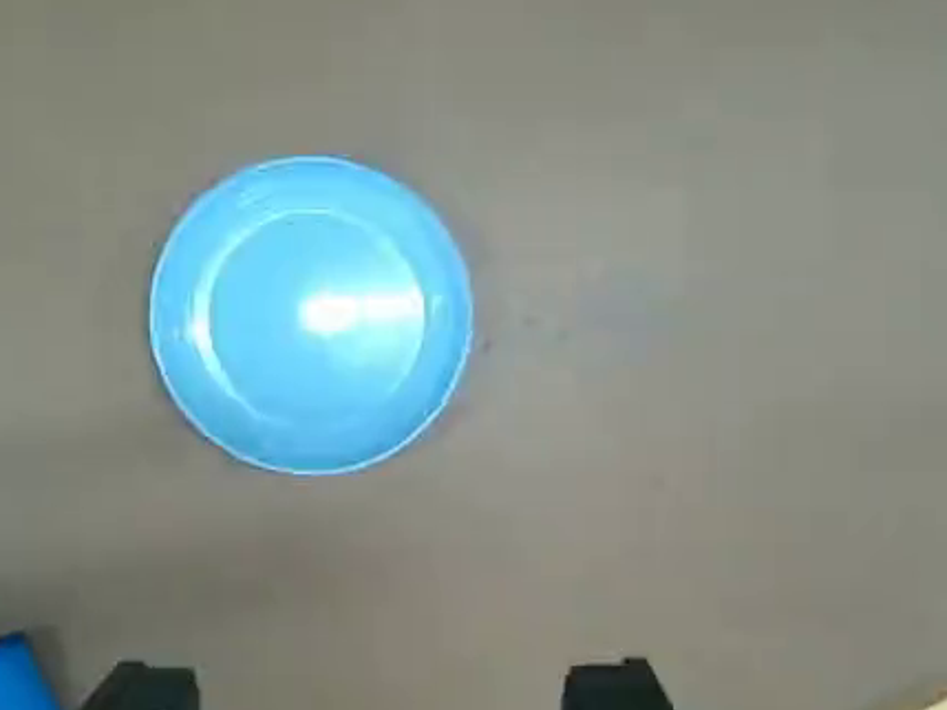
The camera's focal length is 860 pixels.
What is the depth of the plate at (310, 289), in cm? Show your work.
Real span ≈ 19.7 cm
Edges: (151, 315), (471, 315)
Span in the image = 471 - 151 = 320 px
Distance = focal length * real span / span in the image = 860 * 19.7 / 320 = 52.9 cm
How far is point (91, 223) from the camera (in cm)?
53.2
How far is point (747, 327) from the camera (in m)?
0.582
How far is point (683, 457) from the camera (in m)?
0.584
